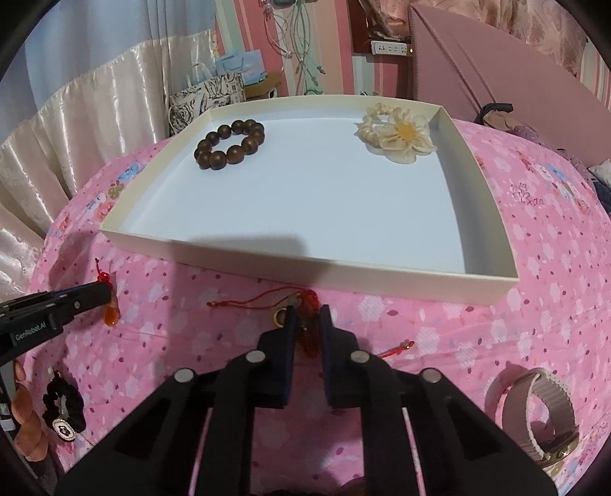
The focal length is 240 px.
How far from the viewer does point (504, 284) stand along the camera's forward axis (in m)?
0.09

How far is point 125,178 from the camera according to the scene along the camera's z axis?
0.818 ft

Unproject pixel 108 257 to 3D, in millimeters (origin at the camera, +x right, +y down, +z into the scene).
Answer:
(-210, 7, 185)

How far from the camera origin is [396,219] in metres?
0.16

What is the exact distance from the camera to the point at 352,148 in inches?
8.73

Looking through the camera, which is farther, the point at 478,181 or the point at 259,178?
the point at 259,178

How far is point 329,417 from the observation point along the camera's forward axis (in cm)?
9.6

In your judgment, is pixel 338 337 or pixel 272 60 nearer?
pixel 338 337

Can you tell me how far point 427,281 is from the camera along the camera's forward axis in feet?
0.35

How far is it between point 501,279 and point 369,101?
0.25 m

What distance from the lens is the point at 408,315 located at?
0.401 feet

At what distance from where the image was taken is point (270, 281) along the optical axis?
0.483 feet

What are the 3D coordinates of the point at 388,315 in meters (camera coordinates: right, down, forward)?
(0.047, 0.037, 0.124)

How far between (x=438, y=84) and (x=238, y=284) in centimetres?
96.8

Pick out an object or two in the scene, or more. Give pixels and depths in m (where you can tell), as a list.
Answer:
- mesh band [535,412]
- charm [63,410]
- gold ring [277,317]
- bracelet [229,143]
- tray [382,277]: 0.113 m

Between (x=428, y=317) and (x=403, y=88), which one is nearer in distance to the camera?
(x=428, y=317)

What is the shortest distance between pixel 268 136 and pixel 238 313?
21.5 cm

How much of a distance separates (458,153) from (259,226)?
192 mm
